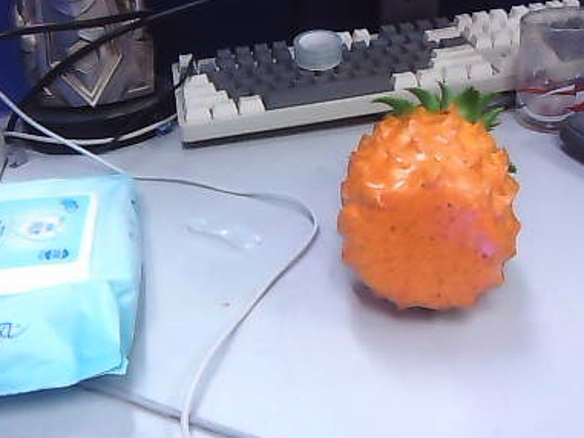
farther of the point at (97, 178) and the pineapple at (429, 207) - the point at (97, 178)
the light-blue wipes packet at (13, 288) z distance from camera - 35.5 centimetres
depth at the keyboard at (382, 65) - 66.6 centimetres
